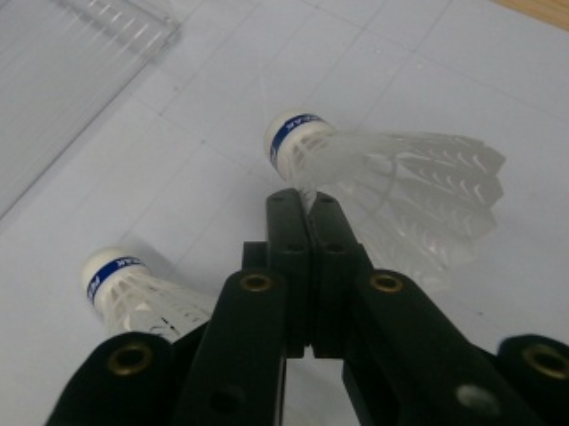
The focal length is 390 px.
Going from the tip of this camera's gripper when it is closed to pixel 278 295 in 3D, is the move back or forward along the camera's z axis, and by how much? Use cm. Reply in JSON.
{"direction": "back", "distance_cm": 4.3}

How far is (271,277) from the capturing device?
2.96 inches

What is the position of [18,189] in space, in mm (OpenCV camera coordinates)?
(-137, -12, 191)

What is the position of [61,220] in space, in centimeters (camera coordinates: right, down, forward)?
(-11.0, 0.4, 18.5)

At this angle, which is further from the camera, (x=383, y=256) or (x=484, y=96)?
(x=484, y=96)

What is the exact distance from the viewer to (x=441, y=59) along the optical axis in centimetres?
20.1

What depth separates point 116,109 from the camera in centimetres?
20.4

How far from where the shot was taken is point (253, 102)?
19.9cm

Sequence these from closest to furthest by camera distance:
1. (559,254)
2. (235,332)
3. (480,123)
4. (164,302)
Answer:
(235,332)
(164,302)
(559,254)
(480,123)

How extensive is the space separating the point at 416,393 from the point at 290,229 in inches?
1.84

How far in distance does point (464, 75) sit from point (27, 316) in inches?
9.45

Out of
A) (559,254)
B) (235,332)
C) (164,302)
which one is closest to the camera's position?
(235,332)

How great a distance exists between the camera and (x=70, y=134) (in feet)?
0.66

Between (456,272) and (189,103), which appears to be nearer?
(456,272)

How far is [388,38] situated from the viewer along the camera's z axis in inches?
8.14

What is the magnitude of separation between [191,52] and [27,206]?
11.9cm

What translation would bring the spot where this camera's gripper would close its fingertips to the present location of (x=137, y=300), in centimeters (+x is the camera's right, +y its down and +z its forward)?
(-5.5, 2.4, 2.0)

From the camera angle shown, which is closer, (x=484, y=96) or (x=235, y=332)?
(x=235, y=332)

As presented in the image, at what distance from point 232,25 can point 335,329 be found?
192 mm

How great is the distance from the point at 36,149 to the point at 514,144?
23.9 centimetres

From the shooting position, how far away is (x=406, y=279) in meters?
0.08

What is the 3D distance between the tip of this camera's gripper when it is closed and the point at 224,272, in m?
0.07

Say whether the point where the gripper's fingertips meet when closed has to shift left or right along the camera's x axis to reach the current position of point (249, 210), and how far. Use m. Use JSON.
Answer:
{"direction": "left", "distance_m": 0.020}

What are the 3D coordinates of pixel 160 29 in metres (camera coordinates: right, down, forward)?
(-0.071, -0.106, 0.218)

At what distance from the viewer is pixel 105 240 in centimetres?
18.0

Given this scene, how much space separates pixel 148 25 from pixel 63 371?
0.616 feet

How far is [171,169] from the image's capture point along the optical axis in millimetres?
190
